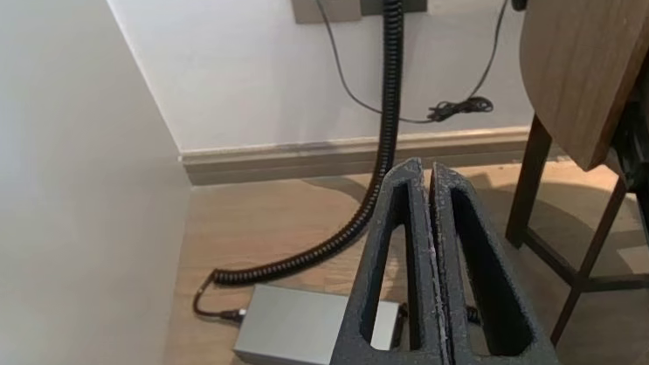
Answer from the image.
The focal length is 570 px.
Question: Which one is closer up, the spot at (132,199) or the spot at (274,253)?
Answer: The spot at (132,199).

Question: From this vantage point, how far off is the spot at (347,90) in inches?
Answer: 32.8 inches.

Question: By what amount is the spot at (333,305) deeper than the spot at (18,205) in inches?
Answer: 10.5 inches.

Question: Say the depth of the spot at (395,93). In inches, please.
Answer: 30.0 inches.

Question: What's the depth of the spot at (167,349) in this frame in inches?
Answer: 34.0 inches.

Question: What's the 3D distance the spot at (347,90) to the spot at (333,305) in inches?
Answer: 12.2 inches.

Question: Straight-line distance, the spot at (167,349) to the spot at (395,93) in inches?
Answer: 19.8 inches.

